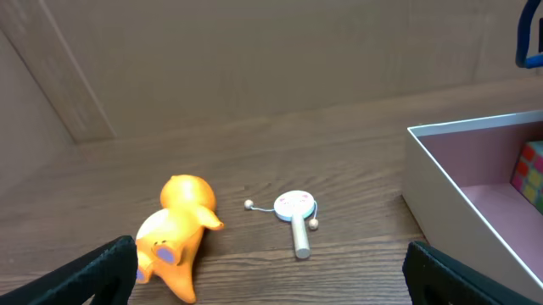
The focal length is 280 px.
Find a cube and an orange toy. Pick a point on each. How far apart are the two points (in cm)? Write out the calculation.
Cube: at (527, 179), depth ~ 29.0 cm
Orange toy: at (170, 232), depth ~ 24.7 cm
Offset across the image ~ 36.5 cm
Depth offset = 29.0 - 24.7 = 4.3 cm
Distance = sqrt(offset across the image**2 + depth offset**2) = sqrt(36.5**2 + 4.3**2) = 36.8 cm
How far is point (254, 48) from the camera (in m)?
0.537
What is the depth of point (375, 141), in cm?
44.4
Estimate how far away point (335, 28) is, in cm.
51.6
